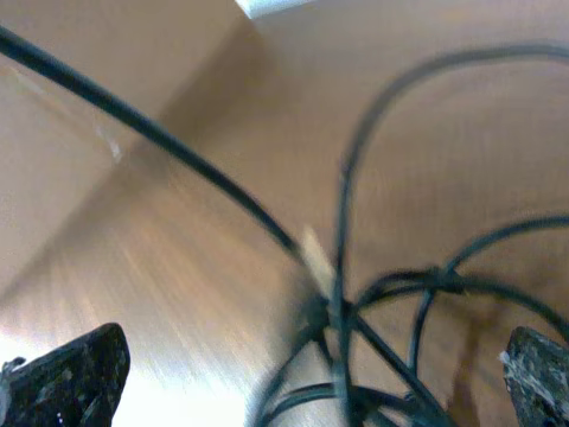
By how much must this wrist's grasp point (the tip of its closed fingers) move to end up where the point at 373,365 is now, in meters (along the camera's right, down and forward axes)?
(0.043, 0.053, 0.121)

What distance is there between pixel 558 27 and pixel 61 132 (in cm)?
77.9

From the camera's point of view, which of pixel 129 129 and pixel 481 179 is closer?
pixel 481 179

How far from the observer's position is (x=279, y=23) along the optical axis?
0.691 metres

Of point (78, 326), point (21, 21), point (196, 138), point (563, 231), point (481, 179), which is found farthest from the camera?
point (21, 21)

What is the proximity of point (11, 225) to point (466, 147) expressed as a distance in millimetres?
786

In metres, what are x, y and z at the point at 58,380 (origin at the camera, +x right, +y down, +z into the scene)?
(-0.042, 0.031, 0.075)

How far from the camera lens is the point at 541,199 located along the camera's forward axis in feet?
0.681

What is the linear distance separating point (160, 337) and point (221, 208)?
144 mm

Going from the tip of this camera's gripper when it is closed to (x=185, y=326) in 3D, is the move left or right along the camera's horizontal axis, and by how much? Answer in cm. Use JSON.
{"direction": "left", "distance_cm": 9.5}

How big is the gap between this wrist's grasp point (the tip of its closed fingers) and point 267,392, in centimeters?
18.0

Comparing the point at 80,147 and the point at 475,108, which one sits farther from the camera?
the point at 80,147

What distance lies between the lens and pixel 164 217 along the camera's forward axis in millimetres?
510

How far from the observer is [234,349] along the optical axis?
0.295 metres

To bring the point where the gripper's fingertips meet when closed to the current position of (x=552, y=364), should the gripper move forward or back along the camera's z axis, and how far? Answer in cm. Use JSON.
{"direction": "back", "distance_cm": 2.2}

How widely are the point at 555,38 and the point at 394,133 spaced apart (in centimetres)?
13.5

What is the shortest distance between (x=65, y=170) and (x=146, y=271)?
0.426 m

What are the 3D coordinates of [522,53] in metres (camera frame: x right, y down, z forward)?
(0.183, -0.123, 0.279)

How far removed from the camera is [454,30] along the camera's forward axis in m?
0.351

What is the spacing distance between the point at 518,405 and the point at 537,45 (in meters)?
0.291

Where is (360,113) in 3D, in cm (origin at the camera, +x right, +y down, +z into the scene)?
(7.5, -9.8, 37.0)

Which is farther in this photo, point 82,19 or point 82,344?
point 82,19

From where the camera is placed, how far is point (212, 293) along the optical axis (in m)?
0.351

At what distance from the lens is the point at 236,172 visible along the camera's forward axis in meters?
0.458

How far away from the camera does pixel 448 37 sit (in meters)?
0.350

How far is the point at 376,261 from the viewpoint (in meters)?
0.256

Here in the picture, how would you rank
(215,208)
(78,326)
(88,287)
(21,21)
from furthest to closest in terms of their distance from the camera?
(21,21), (88,287), (78,326), (215,208)
